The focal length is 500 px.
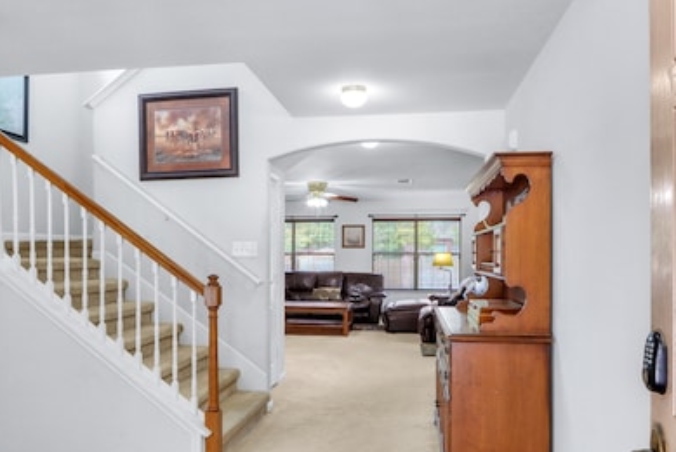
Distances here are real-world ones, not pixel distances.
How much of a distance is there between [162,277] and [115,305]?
2.06 feet

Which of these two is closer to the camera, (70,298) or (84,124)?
(70,298)

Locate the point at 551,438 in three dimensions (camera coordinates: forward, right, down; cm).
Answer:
(232, 102, 102)

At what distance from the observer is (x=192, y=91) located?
172 inches

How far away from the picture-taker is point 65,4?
224 cm

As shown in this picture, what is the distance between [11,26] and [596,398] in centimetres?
303

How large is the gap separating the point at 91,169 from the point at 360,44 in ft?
10.8

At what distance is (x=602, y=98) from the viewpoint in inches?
70.9

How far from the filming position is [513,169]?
7.98 feet

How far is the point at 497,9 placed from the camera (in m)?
2.25

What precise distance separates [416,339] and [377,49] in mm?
5119

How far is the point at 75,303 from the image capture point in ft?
10.9

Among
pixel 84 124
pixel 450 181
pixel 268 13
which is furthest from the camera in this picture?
pixel 450 181

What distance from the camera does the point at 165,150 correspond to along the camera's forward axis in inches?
171

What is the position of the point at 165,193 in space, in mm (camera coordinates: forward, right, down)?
(4349, -1475, -263)

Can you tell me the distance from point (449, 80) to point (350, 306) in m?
5.00

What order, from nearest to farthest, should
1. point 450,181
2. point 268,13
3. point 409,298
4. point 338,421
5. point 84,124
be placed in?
point 268,13 → point 338,421 → point 84,124 → point 450,181 → point 409,298

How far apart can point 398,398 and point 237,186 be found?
7.57ft

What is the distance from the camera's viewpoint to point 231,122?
13.9 feet

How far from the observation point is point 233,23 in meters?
2.41

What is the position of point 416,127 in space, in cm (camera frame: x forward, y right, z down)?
(396, 61, -75)

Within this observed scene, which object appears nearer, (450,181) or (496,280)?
(496,280)

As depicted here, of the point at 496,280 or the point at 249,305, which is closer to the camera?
the point at 496,280
